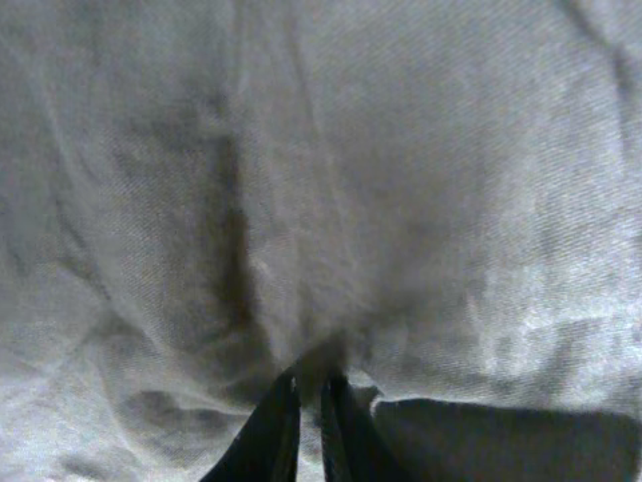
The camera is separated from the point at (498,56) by 67 millimetres.
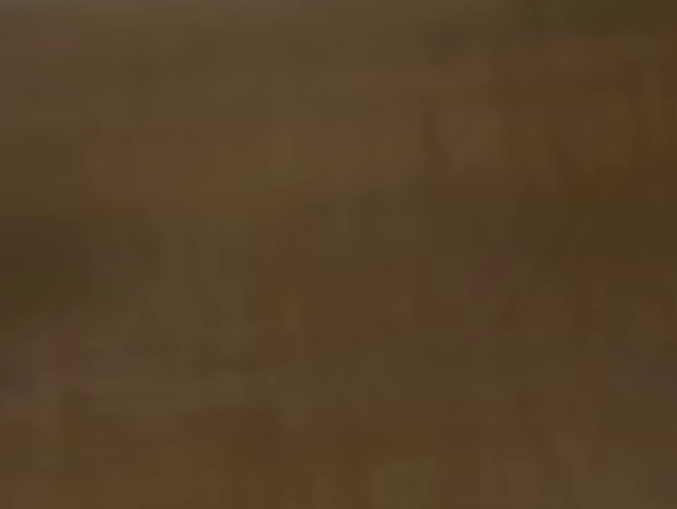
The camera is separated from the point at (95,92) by 463 millimetres.
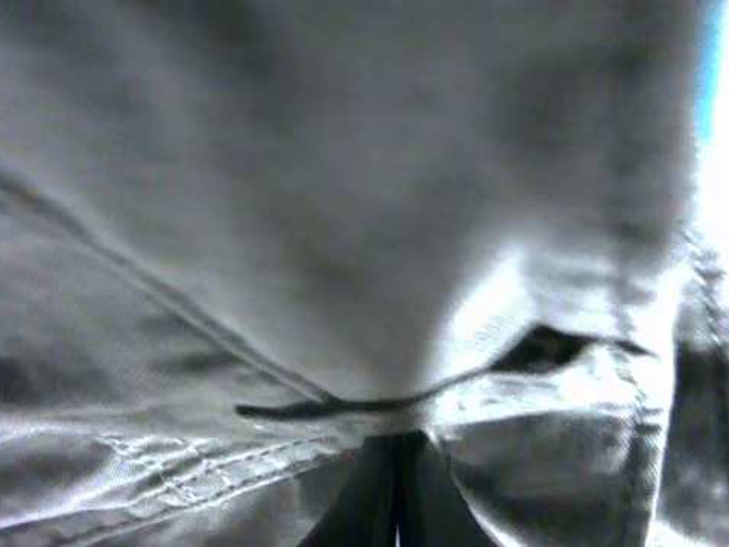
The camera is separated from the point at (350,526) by 59 millimetres.
